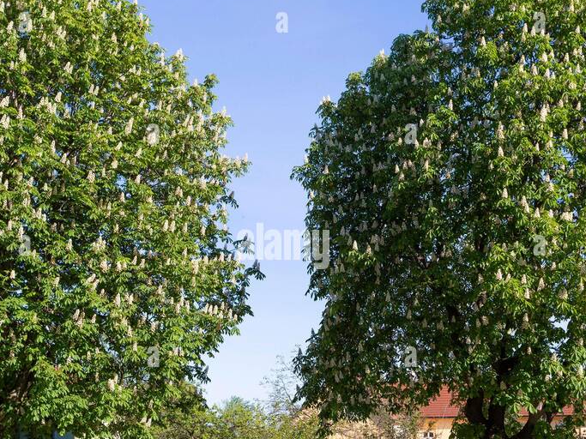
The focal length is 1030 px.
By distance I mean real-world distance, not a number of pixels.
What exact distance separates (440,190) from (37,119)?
29.9 feet

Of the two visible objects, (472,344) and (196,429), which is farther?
(196,429)

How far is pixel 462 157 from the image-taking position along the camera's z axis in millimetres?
22688

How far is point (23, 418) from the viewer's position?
73.9 ft

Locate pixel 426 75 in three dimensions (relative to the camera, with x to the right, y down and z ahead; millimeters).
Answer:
(3139, -3381, 24475)

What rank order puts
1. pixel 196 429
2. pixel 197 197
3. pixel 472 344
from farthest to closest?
pixel 196 429
pixel 197 197
pixel 472 344

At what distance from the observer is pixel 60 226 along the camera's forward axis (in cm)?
2322

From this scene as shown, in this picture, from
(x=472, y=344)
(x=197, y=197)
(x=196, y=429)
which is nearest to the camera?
(x=472, y=344)

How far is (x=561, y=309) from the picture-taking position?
2032 cm

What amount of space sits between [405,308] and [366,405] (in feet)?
9.06

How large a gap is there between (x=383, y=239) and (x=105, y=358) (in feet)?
22.3

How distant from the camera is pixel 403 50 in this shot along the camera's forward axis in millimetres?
25997

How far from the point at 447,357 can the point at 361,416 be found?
321cm

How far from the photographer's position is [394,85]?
2472cm

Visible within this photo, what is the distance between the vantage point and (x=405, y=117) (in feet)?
79.5

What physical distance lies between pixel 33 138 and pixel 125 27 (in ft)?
15.2

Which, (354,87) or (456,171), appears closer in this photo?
(456,171)

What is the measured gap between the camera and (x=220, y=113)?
27.7m

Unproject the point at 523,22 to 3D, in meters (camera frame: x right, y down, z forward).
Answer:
(5.01, -4.26, 22.75)

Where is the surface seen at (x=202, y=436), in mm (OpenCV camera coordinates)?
(-3833, 9245, 43300)

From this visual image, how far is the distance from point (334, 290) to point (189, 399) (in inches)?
216

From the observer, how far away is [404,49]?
26.0m

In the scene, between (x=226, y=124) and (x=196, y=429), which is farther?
(x=196, y=429)
